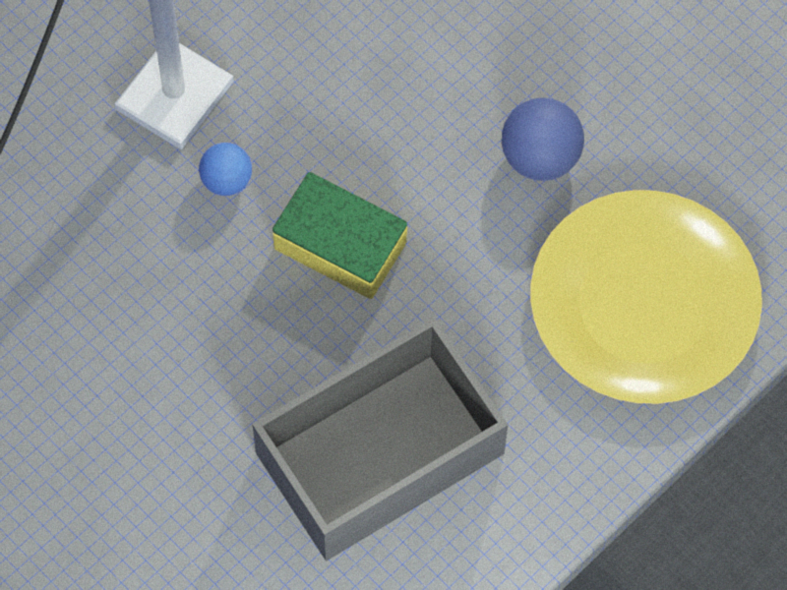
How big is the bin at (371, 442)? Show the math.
Actual size ≈ 17.2 cm
Endpoints: (283, 495), (476, 380)
Size in the image = sqrt((476 - 283)^2 + (495 - 380)^2) = 225 px
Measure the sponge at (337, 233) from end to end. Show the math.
Actual size ≈ 9.7 cm
Endpoints: (286, 206), (394, 263)
Size in the image = sqrt((394 - 286)^2 + (263 - 206)^2) = 122 px
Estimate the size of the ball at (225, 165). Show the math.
Actual size ≈ 4.2 cm
Endpoints: (225, 143), (225, 195)
Size in the image = 195 - 143 = 52 px
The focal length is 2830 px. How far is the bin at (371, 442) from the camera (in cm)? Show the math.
Depth = focal length * actual size / size in the image = 2830 * 17.2 / 225 = 216.3 cm
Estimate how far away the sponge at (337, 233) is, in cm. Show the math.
Depth = focal length * actual size / size in the image = 2830 * 9.7 / 122 = 225.0 cm
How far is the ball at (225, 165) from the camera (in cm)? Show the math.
Depth = focal length * actual size / size in the image = 2830 * 4.2 / 52 = 228.6 cm
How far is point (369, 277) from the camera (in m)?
2.216
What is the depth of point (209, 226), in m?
2.275
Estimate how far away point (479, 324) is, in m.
2.244
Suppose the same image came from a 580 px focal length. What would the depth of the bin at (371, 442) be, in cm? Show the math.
Depth = focal length * actual size / size in the image = 580 * 17.2 / 225 = 44.3 cm
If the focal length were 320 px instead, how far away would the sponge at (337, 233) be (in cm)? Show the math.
Depth = focal length * actual size / size in the image = 320 * 9.7 / 122 = 25.4 cm
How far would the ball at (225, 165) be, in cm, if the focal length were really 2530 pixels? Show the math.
Depth = focal length * actual size / size in the image = 2530 * 4.2 / 52 = 204.3 cm
